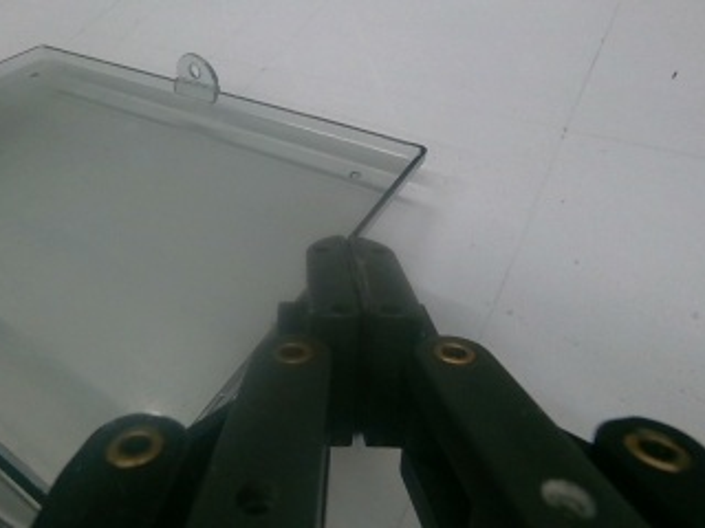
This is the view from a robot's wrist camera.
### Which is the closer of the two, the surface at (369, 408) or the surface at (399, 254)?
The surface at (369, 408).

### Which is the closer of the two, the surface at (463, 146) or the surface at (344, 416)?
The surface at (344, 416).

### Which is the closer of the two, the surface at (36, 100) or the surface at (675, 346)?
The surface at (675, 346).

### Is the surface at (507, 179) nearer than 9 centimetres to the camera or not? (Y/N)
N.

